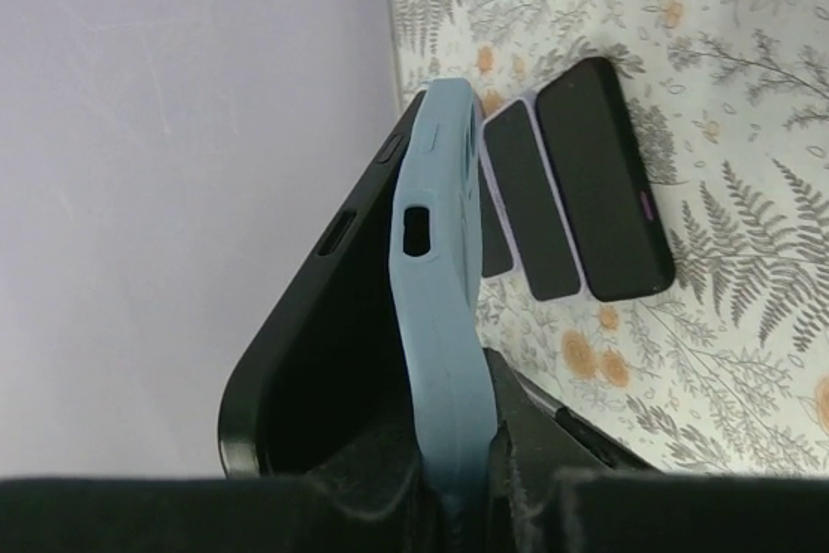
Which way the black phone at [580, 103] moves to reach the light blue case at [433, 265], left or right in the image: left.
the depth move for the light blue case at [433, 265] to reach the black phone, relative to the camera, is farther
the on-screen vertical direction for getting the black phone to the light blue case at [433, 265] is down
